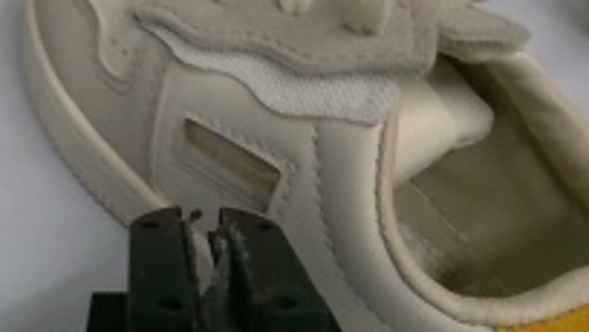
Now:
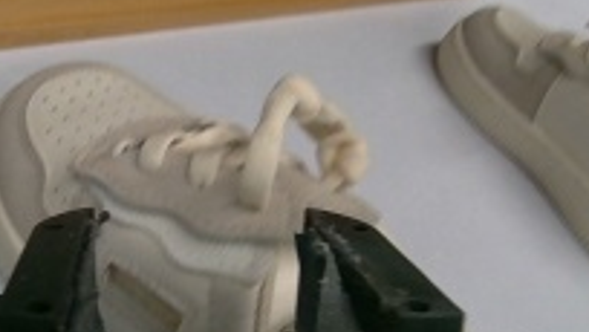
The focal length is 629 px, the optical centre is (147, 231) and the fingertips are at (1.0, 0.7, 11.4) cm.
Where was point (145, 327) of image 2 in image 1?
[232, 191]
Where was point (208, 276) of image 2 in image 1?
[311, 121]
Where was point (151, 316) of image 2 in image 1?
[239, 177]
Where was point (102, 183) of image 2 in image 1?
[170, 23]
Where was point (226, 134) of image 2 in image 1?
out of view
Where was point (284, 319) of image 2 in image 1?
[414, 167]
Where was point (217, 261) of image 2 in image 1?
[323, 100]
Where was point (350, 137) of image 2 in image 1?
out of view
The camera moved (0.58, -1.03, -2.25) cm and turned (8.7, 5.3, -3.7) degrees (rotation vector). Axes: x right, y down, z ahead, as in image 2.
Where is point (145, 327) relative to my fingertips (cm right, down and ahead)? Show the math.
Same point in image 1: (232, 191)
Lens distortion: small
With the camera's turn undone = (232, 191) rotated by (-8.7, -5.3, 3.7) degrees = (173, 290)
Disparity in y = 290 - 327 = -37 px
Pixels from centre = 290 - 231 = 59 px
Depth = (focal length * move down - pixels from centre * move ahead) / disparity = (629 * (-1.03) - 59 * (-2.25)) / (-37) = (-647.87 - (-132.75)) / (-37) = -515.12 / (-37) = 13.9 cm
Right of the camera = (x - centre x) * depth / focal length = (145 - 147) * 13.9 / 629 = 0.0 cm
Down from the camera = (y - centre y) * depth / focal length = (327 - 231) * 13.9 / 629 = 2.1 cm
Offset = (right, down, depth) - fingertips = (0.0, 2.1, 13.9) - (1.0, 0.7, 11.4) = (-1.0, 1.4, 2.5) cm
If I closed now, would that point be between the fingertips? no
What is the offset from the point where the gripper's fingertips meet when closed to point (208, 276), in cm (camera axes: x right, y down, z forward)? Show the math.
Same point in image 1: (311, 121)
Lens distortion: small
With the camera's turn undone = (311, 121) rotated by (-8.7, -5.3, 3.7) degrees = (252, 227)
Disparity in y = 227 - 276 = -49 px
Pixels from centre = 227 - 231 = -4 px
Depth = (focal length * move down - pixels from centre * move ahead) / disparity = (629 * (-1.03) - (-4) * (-2.25)) / (-49) = (-647.87 - 9) / (-49) = -656.87 / (-49) = 13.4 cm
Right of the camera = (x - centre x) * depth / focal length = (208 - 147) * 13.4 / 629 = 1.3 cm
Down from the camera = (y - centre y) * depth / focal length = (276 - 231) * 13.4 / 629 = 1.0 cm
Offset = (right, down, depth) - fingertips = (1.3, 1.0, 13.4) - (1.0, 0.7, 11.4) = (0.3, 0.3, 2.0) cm
If I closed now, would that point be between the fingertips? no
